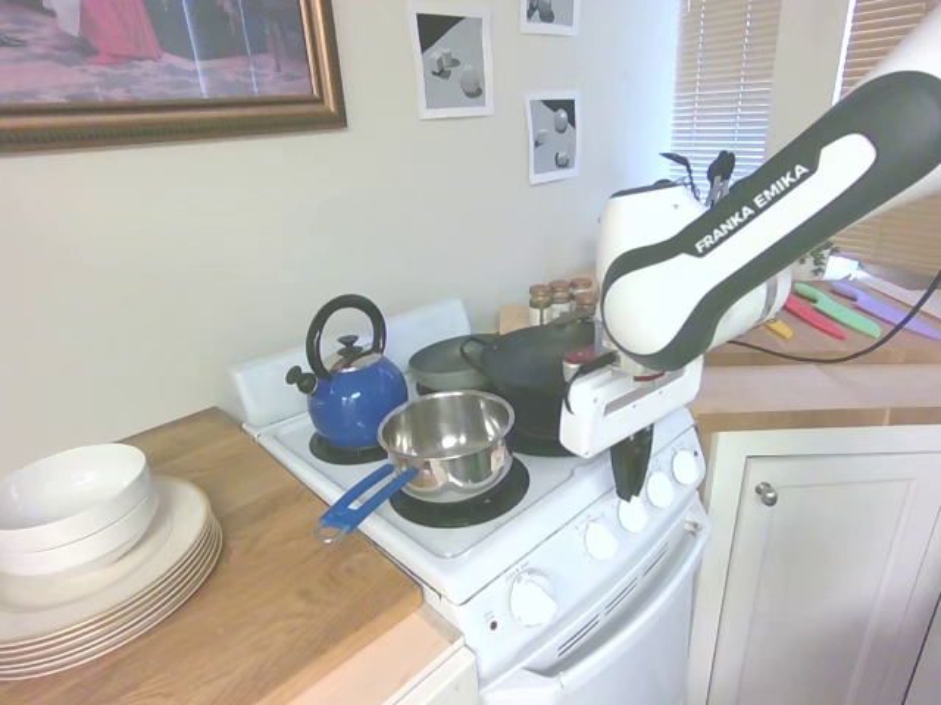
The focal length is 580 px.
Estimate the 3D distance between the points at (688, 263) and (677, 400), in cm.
28.2
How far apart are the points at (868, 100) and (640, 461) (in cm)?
42.6
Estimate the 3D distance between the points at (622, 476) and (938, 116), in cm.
44.8
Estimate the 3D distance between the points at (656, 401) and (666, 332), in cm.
21.9
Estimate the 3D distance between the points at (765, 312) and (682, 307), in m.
0.111
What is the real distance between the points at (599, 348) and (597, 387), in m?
0.053
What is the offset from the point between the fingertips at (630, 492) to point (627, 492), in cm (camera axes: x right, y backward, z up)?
-0.7, 1.4, 0.3
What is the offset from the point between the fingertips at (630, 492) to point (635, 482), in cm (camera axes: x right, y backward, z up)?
0.2, 1.9, 1.6
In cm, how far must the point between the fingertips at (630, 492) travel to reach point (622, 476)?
3.5
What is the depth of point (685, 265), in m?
0.409
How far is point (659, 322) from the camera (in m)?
0.427
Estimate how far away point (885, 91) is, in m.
0.315
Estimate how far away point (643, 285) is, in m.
0.430
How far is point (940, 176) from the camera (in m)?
0.324
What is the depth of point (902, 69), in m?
0.319
